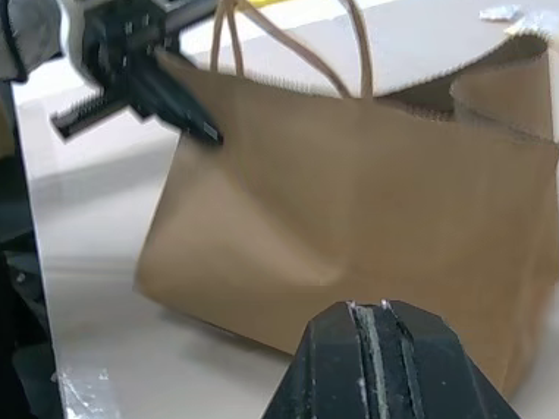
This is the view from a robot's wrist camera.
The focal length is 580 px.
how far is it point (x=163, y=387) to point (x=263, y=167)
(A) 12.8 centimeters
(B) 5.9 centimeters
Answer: (A) 12.8 centimeters
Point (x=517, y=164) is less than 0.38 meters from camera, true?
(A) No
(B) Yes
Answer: (B) Yes
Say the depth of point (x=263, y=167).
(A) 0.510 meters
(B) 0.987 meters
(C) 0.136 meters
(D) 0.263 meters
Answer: (D) 0.263 meters
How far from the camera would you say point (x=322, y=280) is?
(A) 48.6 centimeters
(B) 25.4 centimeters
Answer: (B) 25.4 centimeters
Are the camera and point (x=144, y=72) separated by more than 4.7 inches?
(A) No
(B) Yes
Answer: (B) Yes
